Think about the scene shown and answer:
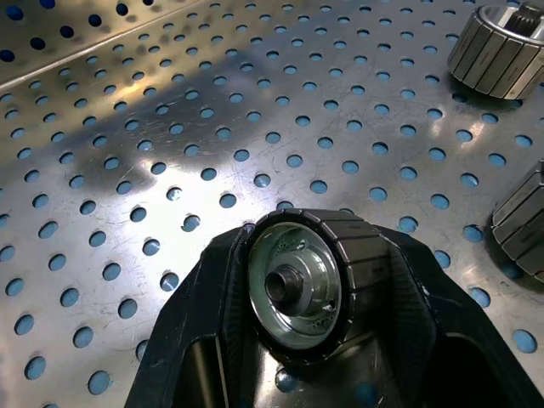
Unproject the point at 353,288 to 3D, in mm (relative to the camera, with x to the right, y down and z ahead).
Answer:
(18, 18, 71)

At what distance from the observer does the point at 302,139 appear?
13.2 centimetres

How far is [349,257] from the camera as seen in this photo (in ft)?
0.239

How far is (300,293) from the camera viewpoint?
0.258 ft

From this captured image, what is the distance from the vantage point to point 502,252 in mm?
105

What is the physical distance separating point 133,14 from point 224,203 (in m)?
0.131

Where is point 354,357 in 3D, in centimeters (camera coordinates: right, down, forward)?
(2.3, 4.1, 9.0)

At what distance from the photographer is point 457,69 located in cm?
13.5

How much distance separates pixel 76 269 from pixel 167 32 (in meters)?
0.134

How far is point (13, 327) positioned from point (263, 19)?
0.584 ft

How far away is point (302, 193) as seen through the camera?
0.119 metres

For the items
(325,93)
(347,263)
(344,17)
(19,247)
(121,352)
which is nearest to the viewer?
(347,263)

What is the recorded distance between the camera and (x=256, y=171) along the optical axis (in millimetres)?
126

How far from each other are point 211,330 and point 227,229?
56 mm

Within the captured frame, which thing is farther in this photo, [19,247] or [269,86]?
[269,86]

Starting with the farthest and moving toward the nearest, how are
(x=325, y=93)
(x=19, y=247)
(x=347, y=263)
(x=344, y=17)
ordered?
(x=344, y=17)
(x=325, y=93)
(x=19, y=247)
(x=347, y=263)

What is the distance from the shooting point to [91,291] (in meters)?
0.105

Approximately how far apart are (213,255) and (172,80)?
4.39 inches

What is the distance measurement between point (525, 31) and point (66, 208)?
0.183m

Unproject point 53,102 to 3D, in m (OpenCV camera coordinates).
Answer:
(-0.101, -0.048, 0.155)

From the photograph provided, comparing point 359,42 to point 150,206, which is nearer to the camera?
point 150,206

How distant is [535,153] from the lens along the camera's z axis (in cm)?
12.3

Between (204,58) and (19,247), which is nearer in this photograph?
(19,247)
